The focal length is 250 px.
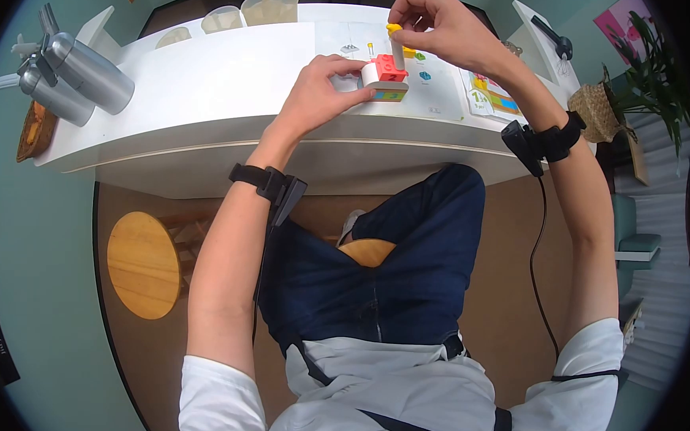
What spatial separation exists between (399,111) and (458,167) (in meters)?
0.314

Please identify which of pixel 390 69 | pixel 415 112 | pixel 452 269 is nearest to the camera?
pixel 390 69

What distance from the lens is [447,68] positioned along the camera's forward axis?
0.350 meters

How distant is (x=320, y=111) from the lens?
26.9 centimetres

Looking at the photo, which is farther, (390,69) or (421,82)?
(421,82)

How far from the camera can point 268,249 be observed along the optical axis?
1.651ft

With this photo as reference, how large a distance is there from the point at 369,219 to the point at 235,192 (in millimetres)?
526

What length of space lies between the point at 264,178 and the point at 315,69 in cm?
14.6

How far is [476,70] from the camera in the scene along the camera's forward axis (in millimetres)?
179

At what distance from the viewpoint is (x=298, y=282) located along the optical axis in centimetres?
43.8

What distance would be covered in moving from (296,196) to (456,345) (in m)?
0.367

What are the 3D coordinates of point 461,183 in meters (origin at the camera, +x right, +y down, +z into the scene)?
(0.281, -0.075, 0.536)

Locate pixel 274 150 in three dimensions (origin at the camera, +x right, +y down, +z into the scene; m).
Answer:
(-0.079, -0.073, 0.260)

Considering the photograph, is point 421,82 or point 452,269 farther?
point 452,269

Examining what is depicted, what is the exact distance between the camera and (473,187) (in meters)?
0.533

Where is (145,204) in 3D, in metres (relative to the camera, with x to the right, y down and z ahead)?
(-1.005, -0.051, 0.927)

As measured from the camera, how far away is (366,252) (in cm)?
52.7

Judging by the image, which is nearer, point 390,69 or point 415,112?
point 390,69

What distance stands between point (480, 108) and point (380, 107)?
0.184 metres

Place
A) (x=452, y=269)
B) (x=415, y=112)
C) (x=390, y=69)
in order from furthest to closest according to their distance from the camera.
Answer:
(x=452, y=269) → (x=415, y=112) → (x=390, y=69)

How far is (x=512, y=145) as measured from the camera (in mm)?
226

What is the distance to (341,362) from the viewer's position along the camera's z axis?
12.61 inches

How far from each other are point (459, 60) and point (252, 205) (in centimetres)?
25.6
